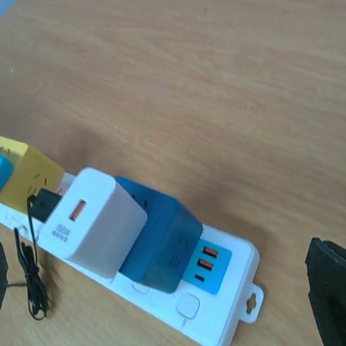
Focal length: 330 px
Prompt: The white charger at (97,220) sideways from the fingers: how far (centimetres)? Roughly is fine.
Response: left: 3

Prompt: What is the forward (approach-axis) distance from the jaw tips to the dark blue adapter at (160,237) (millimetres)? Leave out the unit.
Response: 90

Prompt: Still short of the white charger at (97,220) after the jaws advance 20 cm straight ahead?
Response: No.

